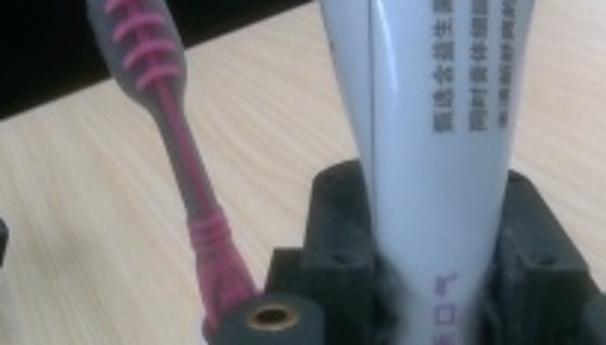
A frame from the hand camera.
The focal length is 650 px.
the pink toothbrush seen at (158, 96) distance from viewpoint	0.12 m
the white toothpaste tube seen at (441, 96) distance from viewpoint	0.07 m
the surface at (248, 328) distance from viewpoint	0.07 m
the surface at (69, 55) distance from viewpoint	0.62 m
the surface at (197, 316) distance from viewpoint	0.29 m
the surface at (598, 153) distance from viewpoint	0.33 m
